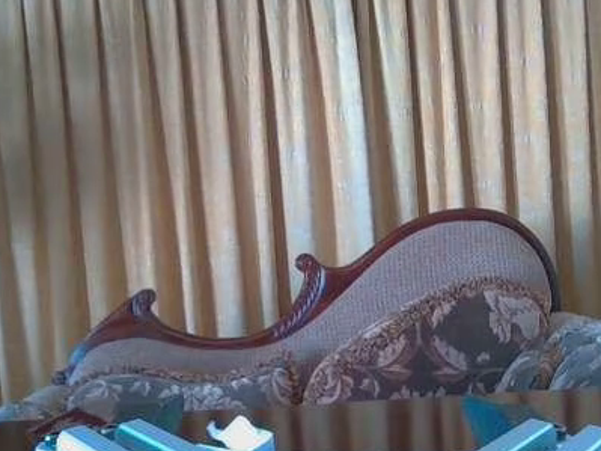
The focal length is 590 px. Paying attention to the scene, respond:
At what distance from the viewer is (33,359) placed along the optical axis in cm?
259.9

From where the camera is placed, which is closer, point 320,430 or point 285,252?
point 320,430

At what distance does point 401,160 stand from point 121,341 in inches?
52.86

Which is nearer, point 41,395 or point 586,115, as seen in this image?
point 41,395

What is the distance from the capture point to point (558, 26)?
249.8cm

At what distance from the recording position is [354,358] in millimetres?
1684

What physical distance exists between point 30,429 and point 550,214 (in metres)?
2.23

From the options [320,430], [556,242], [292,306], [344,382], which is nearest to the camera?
[320,430]

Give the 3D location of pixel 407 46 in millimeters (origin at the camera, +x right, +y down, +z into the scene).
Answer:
(447, -747, 2528)

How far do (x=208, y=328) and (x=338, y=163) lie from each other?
89.7 cm

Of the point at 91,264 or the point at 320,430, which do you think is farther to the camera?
the point at 91,264

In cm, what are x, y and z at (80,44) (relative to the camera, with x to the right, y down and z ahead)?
(-94.8, -77.7, 258.9)

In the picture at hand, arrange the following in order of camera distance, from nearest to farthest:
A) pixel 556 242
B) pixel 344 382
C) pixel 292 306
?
pixel 344 382, pixel 292 306, pixel 556 242

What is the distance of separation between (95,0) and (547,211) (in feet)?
6.94

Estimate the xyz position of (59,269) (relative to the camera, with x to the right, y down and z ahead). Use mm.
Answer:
(-1067, 195, 2592)

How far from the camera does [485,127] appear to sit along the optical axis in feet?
8.25

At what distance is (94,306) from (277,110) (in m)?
1.17

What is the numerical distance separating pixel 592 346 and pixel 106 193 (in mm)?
2025

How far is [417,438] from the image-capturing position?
24.63 inches

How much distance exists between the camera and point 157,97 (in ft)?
8.42

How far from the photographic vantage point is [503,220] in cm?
193.0

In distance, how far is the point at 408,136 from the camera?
8.262ft

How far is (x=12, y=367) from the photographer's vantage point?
2.58 metres
